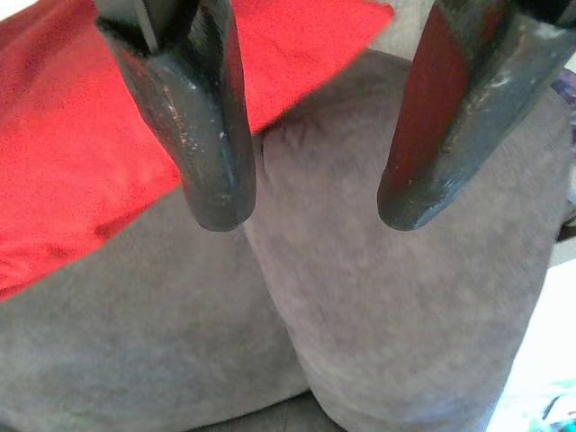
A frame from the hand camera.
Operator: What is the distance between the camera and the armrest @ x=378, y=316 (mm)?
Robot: 334 millimetres
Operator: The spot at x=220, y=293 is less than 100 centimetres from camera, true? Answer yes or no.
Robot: yes
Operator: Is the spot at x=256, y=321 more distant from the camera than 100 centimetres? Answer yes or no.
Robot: no
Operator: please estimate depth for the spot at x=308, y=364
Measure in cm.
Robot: 48.3 centimetres
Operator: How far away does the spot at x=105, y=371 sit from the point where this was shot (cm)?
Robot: 50.6 centimetres
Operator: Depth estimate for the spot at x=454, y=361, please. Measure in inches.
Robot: 15.2 inches
